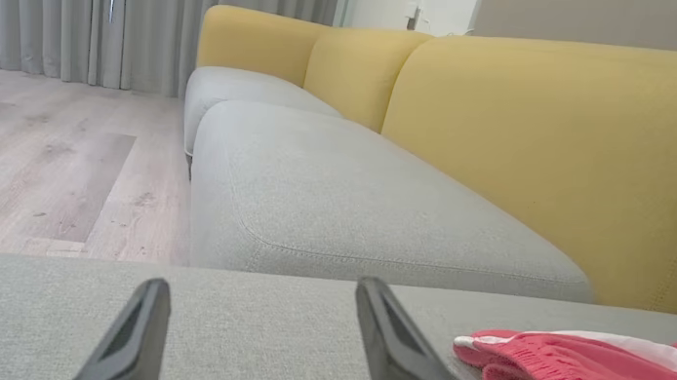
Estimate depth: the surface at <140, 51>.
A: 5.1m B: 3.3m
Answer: B: 3.3m
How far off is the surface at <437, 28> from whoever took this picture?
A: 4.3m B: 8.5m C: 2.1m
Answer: C: 2.1m
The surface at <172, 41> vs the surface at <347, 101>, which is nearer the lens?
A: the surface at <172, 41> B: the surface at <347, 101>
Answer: B: the surface at <347, 101>
